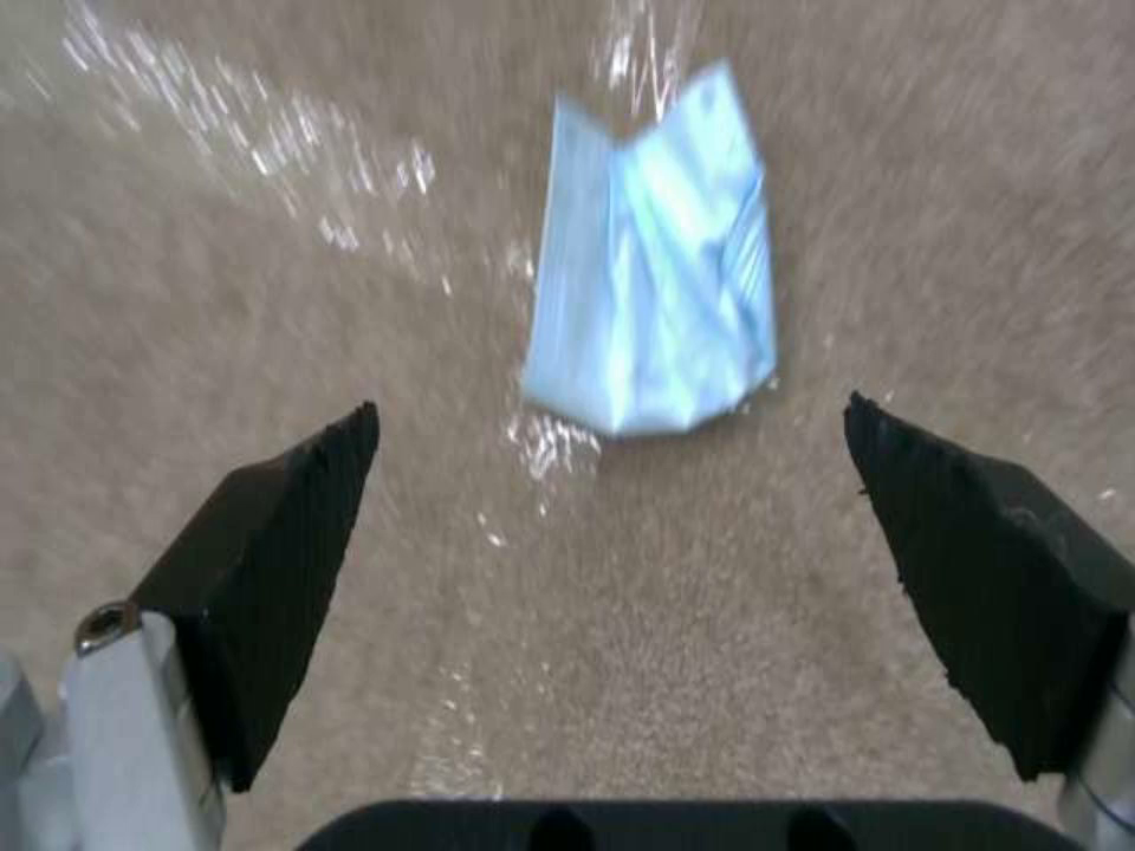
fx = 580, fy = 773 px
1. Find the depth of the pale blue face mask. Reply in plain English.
Its depth is about 221 millimetres.
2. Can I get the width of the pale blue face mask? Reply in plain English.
About 85 millimetres.
